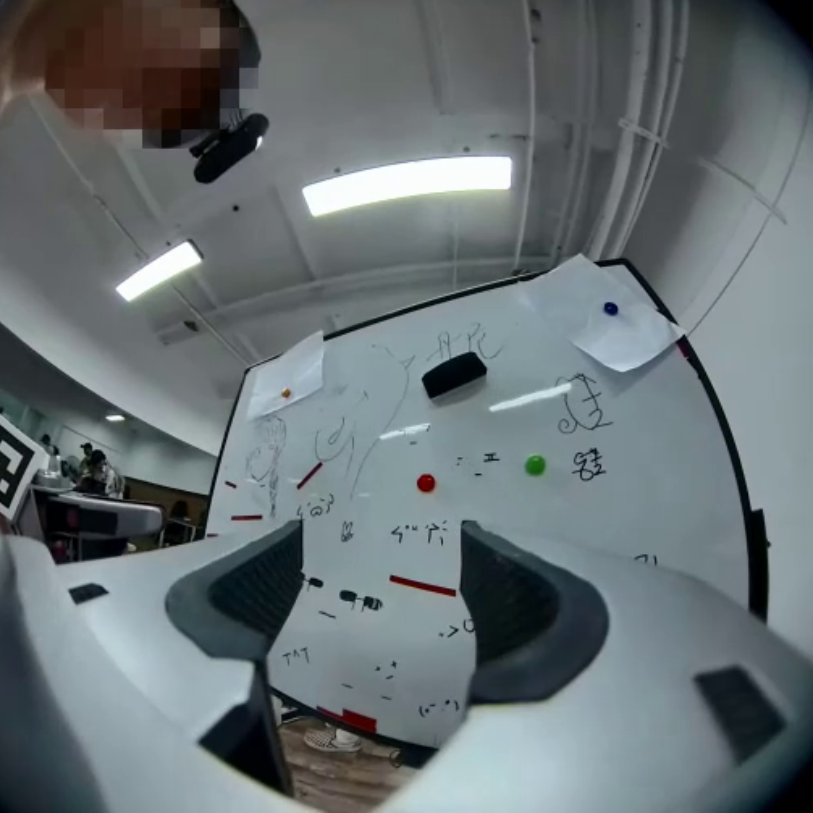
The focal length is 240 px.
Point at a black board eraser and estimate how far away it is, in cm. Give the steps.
Location: (464, 369)
Opposite edges: (423, 387), (481, 361)
Span in the image = sqrt((481 - 423)**2 + (387 - 361)**2) = 64 px
Physical span ~ 11.2 cm
Distance from the camera = focal length * physical span / span in the image = 240 * 11.2 / 64 = 42.0 cm
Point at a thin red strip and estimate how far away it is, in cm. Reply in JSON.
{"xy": [429, 587], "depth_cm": 30.6}
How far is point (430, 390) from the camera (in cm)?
43.5
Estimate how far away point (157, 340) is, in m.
3.178
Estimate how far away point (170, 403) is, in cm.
334.4
